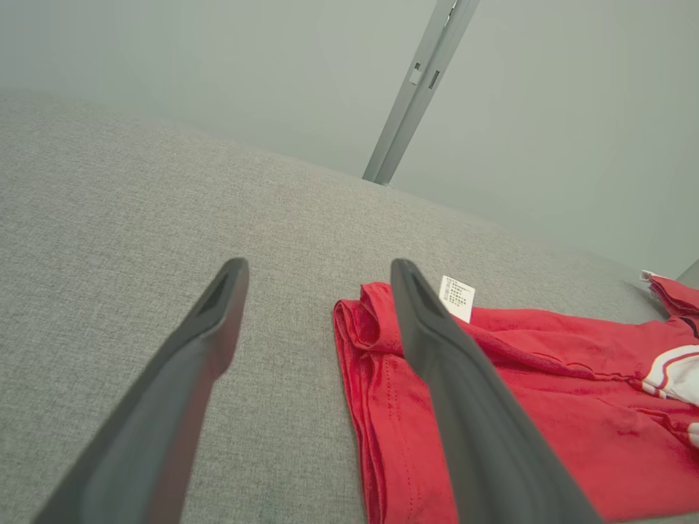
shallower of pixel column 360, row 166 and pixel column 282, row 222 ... pixel column 282, row 222
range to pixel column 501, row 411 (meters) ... 0.068
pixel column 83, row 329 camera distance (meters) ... 0.168
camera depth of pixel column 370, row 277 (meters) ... 0.288
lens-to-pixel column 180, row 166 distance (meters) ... 0.307
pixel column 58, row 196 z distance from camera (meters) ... 0.223
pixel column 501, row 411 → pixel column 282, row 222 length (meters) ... 0.253
